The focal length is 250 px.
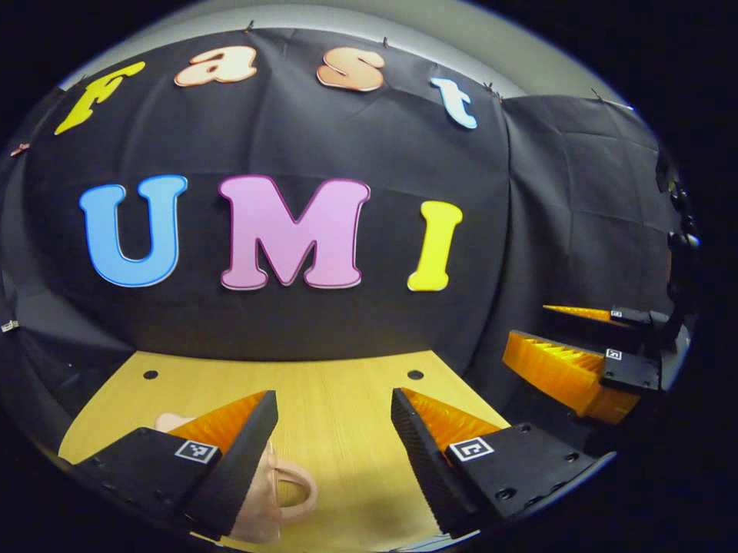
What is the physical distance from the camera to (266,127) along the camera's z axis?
42.3 cm

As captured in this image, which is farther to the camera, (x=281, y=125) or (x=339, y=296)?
(x=339, y=296)

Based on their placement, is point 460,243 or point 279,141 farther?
point 460,243

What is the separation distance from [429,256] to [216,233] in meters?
0.567

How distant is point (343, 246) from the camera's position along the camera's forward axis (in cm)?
59.2

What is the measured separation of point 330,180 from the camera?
0.527m

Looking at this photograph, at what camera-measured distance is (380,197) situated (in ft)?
1.917

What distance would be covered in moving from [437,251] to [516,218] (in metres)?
0.412

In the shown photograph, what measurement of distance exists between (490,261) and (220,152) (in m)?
0.877

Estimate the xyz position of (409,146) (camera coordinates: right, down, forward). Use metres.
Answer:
(0.119, -0.387, 0.561)

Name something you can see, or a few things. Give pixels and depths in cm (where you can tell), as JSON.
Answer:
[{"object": "suitcase", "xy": [272, 499]}, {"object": "table", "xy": [334, 392]}, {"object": "wall", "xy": [318, 322], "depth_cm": 64.4}]

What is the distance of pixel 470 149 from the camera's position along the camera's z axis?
0.637 meters

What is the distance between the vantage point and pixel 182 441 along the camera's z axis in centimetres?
5.6

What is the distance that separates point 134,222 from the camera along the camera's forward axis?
37.4cm

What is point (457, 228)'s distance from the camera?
69.9 centimetres

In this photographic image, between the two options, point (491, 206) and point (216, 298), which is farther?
point (491, 206)

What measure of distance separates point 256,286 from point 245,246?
117 millimetres

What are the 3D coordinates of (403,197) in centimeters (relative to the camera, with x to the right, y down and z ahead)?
(9.3, -23.0, 60.5)
